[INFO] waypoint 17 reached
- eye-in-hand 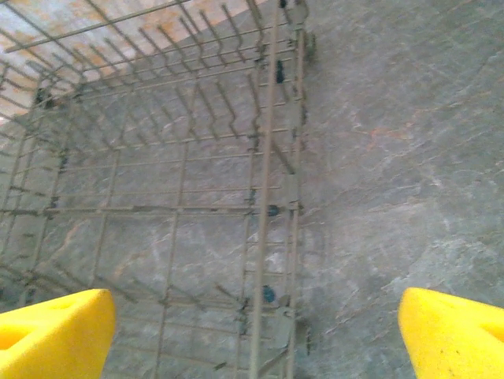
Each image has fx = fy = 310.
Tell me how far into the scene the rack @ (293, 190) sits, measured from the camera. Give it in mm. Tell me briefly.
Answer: Around 263 millimetres.
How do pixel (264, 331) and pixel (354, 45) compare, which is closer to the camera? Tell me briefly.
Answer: Pixel (264, 331), I think.
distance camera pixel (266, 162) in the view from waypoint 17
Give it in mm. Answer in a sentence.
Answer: It's 195 millimetres away.
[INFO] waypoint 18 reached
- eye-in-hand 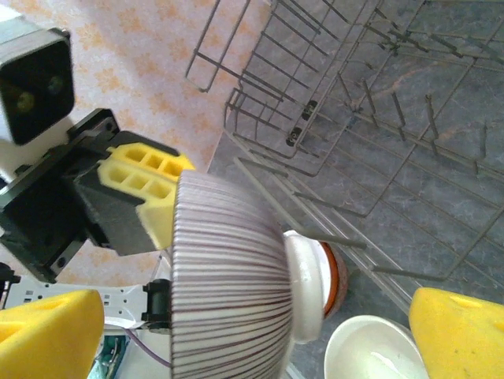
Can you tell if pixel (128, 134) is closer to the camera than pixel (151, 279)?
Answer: yes
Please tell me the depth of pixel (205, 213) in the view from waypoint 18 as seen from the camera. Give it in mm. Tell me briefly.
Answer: Somewhere near 104 millimetres.
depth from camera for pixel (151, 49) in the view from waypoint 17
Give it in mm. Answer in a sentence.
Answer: I'd say 508 millimetres.
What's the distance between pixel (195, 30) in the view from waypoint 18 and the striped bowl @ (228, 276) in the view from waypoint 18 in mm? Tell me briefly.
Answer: 814 millimetres or so.
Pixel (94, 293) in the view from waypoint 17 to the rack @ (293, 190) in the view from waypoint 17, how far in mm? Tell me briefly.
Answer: Roughly 196 millimetres in a straight line.
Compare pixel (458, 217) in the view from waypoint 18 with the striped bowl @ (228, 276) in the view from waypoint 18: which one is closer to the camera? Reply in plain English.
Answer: The striped bowl @ (228, 276) in the view from waypoint 18, it seems.
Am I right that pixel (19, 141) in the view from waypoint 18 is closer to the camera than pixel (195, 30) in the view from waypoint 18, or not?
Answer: yes
